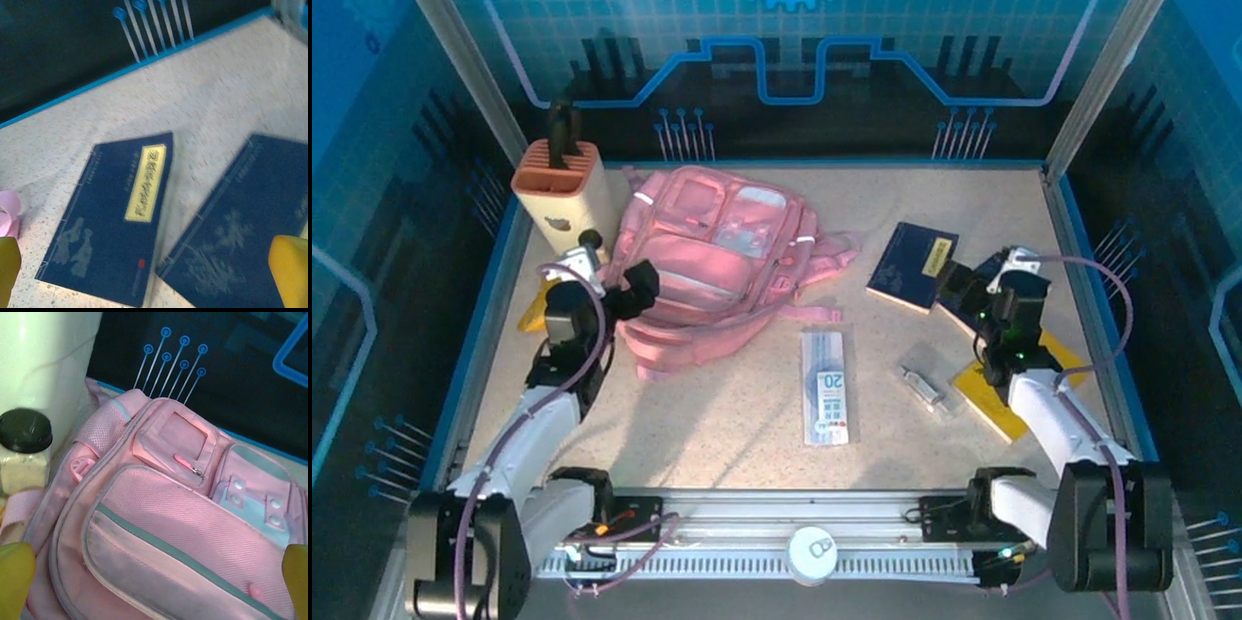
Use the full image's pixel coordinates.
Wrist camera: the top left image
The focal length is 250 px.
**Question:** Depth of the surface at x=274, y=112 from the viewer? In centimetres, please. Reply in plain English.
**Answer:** I'd estimate 30.9 cm.

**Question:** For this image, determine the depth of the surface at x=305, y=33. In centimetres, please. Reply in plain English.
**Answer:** I'd estimate 39.4 cm.

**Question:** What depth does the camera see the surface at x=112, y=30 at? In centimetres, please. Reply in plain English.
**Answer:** Looks like 44.2 cm.

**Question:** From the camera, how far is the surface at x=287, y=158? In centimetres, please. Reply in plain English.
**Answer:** 25.8 cm, roughly.

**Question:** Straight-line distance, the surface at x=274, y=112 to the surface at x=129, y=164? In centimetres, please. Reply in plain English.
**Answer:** Just about 18.5 cm.

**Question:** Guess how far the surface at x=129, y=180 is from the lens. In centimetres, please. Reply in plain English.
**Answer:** About 29.3 cm.

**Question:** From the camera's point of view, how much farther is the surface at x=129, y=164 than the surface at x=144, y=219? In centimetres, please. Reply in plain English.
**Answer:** 5.1 cm behind.

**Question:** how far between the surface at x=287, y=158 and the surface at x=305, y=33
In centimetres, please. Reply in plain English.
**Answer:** Best guess: 25.2 cm.

